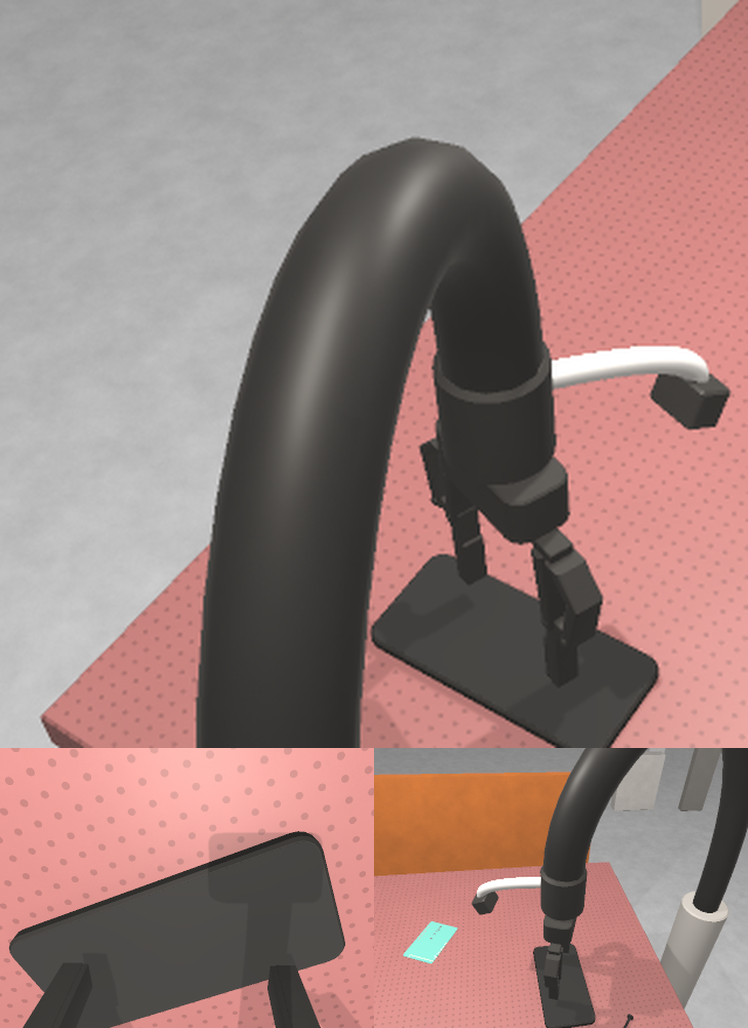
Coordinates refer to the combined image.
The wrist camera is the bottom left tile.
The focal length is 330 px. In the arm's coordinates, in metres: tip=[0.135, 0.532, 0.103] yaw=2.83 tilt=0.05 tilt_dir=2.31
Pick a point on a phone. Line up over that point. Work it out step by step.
Phone: at (193, 932)
Going straight down, the gripper lands at: (181, 944)
Offset right in the picture: about 0.006 m
Offset up in the picture: about 0.007 m
Picture right, in the arm's axes = (cos(yaw), sin(yaw)) = (cos(2.83), sin(2.83)) = (-0.952, 0.307)
Picture up, in the arm's axes = (-sin(yaw), cos(yaw)) = (-0.307, -0.952)
Move = offset right * picture right + offset up * picture up = 0.006 * (-0.952, 0.307) + 0.007 * (-0.307, -0.952) = (-0.008, -0.005) m
New position = tip + move = (0.135, 0.532) + (-0.008, -0.005) = (0.127, 0.527) m
Length of the move = sqrt((-0.008)^2 + (-0.005)^2) = 0.009 m
Lined up to begin with (within 0.02 m)? 0.009 < 0.02, so yes
